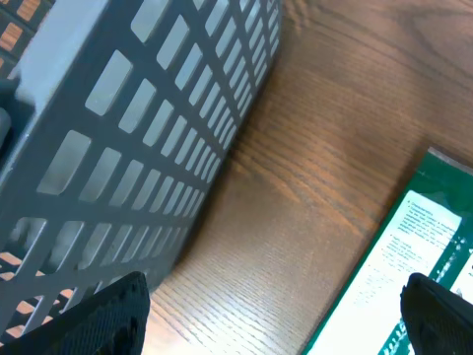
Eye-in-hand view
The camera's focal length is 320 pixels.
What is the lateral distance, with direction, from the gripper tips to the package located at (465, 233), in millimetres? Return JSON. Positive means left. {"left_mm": -170}
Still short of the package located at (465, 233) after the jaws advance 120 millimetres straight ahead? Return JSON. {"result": true}
